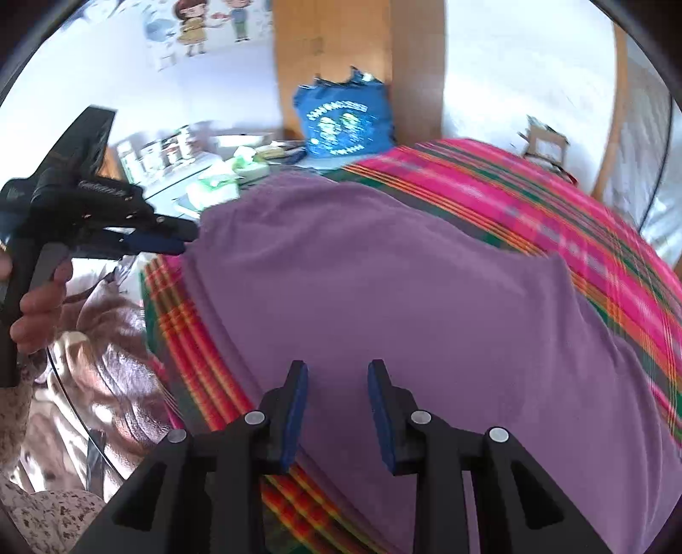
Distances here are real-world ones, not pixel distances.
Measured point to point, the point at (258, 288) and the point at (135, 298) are 69 centimetres apart.
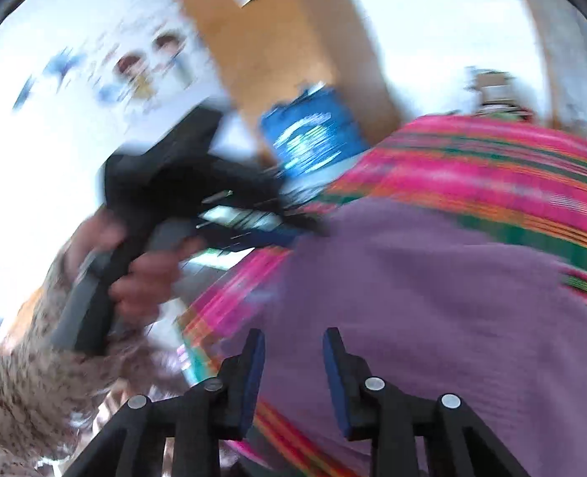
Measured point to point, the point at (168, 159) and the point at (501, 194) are 34 centimetres apart.
